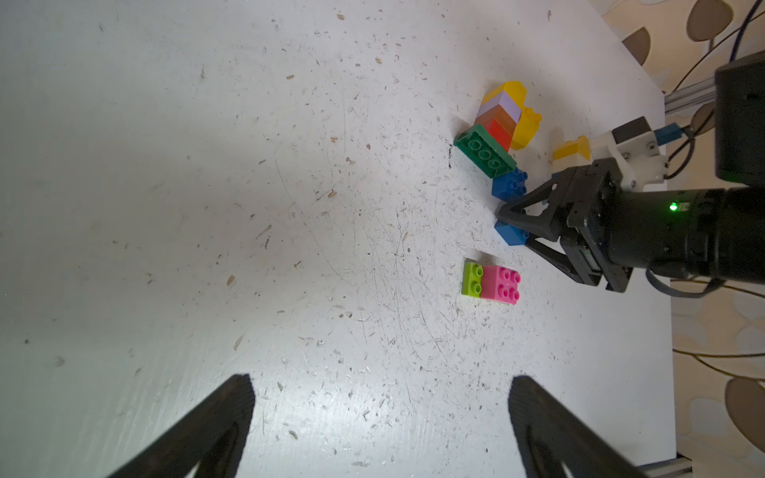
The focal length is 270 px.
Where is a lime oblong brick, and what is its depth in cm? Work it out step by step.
Pixel: (471, 279)
Edges: (471, 296), (474, 263)
Span in the image = sqrt((474 - 471)^2 + (296 - 263)^2) = 33 px
Real span: about 3.2 cm
Depth = focal length * real span / span in the image = 270 * 3.2 / 33 = 26.2 cm
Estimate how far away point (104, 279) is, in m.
0.15
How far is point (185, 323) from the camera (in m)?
0.17
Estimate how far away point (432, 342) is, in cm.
25.0
